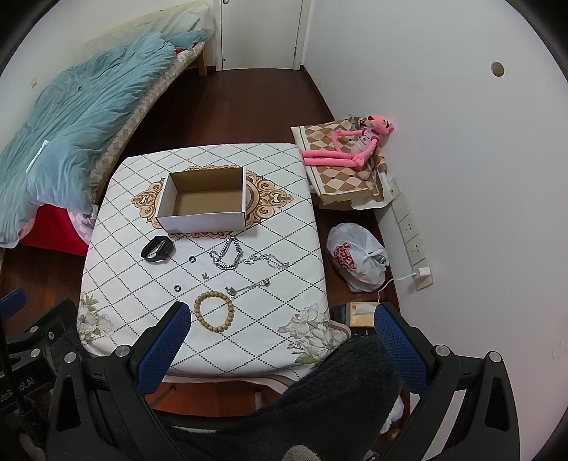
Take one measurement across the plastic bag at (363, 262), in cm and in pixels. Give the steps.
Actual size ≈ 30.9 cm
Edge pixels: (337, 225), (380, 287)
Size in pixels = √((380 - 337)² + (287 - 225)²) = 75 px
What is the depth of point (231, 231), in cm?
45.1
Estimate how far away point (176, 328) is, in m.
0.09
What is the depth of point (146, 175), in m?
0.50
